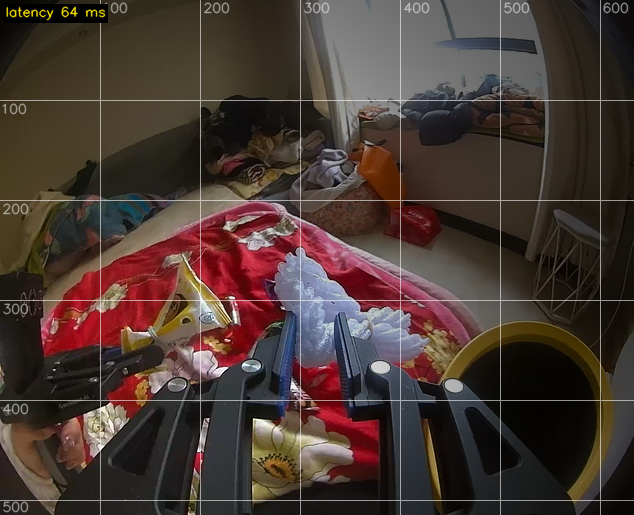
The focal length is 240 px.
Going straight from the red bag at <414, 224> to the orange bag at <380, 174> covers 37cm.
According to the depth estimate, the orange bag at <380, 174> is 141cm from the camera.
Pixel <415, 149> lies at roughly 141cm from the camera.
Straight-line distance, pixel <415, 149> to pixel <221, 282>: 151cm.
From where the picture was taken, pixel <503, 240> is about 115cm away.
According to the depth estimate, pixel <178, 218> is 112cm from the camera.
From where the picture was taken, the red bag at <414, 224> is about 139cm away.
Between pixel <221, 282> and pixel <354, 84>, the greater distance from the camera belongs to pixel <354, 84>.
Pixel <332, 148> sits 180cm from the camera.
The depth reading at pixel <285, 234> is 59cm.
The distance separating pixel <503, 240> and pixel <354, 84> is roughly 161cm.
